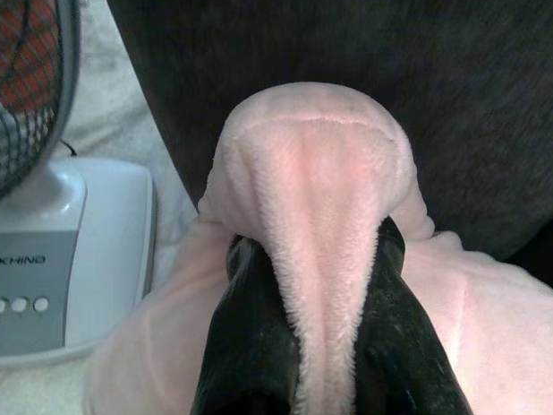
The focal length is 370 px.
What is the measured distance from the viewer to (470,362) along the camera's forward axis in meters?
0.093

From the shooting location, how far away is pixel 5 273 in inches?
14.48

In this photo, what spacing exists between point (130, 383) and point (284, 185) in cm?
8.4

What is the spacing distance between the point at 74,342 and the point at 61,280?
0.064 metres

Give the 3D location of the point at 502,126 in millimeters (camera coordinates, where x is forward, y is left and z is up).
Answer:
(123, -78, 28)

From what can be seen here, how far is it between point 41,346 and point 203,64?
1.147ft

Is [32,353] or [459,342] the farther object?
[32,353]

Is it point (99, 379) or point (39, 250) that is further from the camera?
point (39, 250)

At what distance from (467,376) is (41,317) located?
384 mm

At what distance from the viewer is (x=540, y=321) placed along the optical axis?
100mm

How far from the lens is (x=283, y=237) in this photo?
0.060 meters

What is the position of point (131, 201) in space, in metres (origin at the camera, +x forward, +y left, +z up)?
(0.456, 0.180, 0.008)

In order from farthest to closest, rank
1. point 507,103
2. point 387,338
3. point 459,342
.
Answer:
point 507,103 → point 459,342 → point 387,338

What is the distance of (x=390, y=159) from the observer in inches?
2.66

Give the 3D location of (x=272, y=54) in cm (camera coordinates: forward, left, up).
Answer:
(10.2, 0.1, 4.3)

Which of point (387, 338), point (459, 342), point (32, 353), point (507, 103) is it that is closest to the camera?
point (387, 338)

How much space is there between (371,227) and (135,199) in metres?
0.442

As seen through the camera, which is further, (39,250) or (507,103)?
(39,250)

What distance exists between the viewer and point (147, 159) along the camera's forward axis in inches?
22.26

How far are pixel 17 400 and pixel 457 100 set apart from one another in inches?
17.40

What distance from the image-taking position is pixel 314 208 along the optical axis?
0.061 m

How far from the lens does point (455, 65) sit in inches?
4.11

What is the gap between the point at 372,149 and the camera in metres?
0.066
